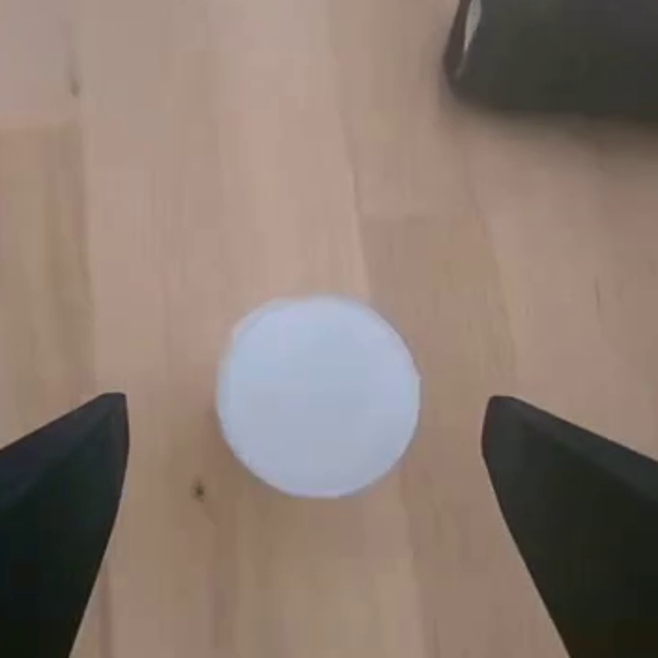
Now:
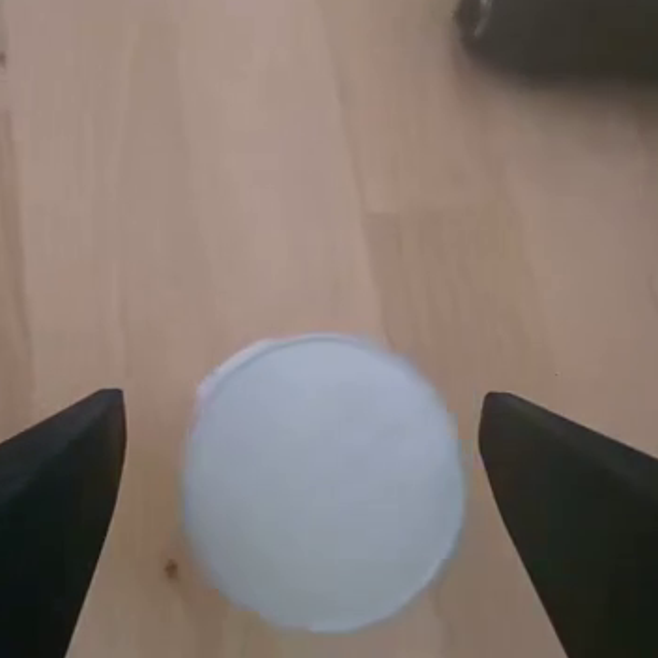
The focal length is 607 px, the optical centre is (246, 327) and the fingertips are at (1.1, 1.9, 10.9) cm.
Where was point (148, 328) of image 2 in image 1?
[185, 305]
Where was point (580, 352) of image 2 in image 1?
[541, 345]
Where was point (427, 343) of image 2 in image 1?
[412, 331]
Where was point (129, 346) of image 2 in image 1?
[169, 317]
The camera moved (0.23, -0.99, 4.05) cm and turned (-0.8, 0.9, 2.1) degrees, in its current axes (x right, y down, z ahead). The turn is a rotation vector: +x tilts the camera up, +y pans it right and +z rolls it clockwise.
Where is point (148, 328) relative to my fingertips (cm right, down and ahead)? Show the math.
In image 1: (185, 305)
Lens distortion: small
Corrected for the turn = (185, 305) rotated by (0.8, -0.9, -2.1) degrees = (174, 299)
Shift in y = 299 - 328 = -29 px
Pixels from centre = 299 - 327 = -28 px
Depth = (focal length * move down - pixels from centre * move ahead) / shift = (607 * (-0.99) - (-28) * 4.05) / (-29) = (-600.93 - (-113.4)) / (-29) = -487.53 / (-29) = 16.8 cm
Right of the camera = (x - centre x) * depth / focal length = (148 - 246) * 16.8 / 607 = -2.7 cm
Down from the camera = (y - centre y) * depth / focal length = (328 - 327) * 16.8 / 607 = 0.0 cm
From the fingertips = (right, down, depth) - fingertips = (-2.7, 0.0, 16.8) - (1.1, 1.9, 10.9) = (-3.8, -1.9, 5.9) cm
Between the fingers? no
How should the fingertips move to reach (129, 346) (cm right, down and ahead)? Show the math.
In image 1: (169, 317)
Lens distortion: small
Corrected for the turn = (169, 317) rotated by (0.8, -0.9, -2.1) degrees = (159, 312)
Shift in y = 312 - 346 = -34 px
Pixels from centre = 312 - 327 = -15 px
Depth = (focal length * move down - pixels from centre * move ahead) / shift = (607 * (-0.99) - (-15) * 4.05) / (-34) = (-600.93 - (-60.75)) / (-34) = -540.18 / (-34) = 15.9 cm
Right of the camera = (x - centre x) * depth / focal length = (129 - 246) * 15.9 / 607 = -3.1 cm
Down from the camera = (y - centre y) * depth / focal length = (346 - 327) * 15.9 / 607 = 0.5 cm
From the fingertips = (right, down, depth) - fingertips = (-3.1, 0.5, 15.9) - (1.1, 1.9, 10.9) = (-4.2, -1.4, 5.0) cm
Between the fingers? no
